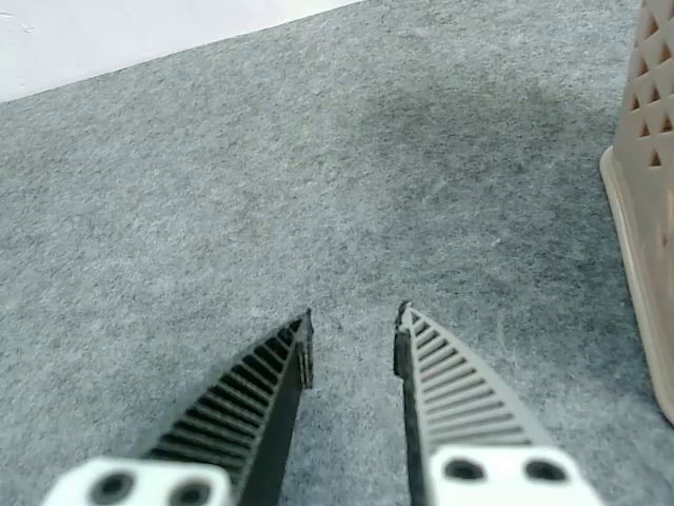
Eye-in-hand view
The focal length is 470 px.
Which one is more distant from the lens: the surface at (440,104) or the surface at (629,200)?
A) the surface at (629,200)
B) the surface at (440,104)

B

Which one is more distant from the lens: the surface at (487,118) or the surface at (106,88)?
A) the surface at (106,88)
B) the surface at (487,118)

A

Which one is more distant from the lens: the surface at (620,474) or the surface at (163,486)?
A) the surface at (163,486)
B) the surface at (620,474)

B

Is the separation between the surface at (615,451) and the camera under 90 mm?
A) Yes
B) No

B

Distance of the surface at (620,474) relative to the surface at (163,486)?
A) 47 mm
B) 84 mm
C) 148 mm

C

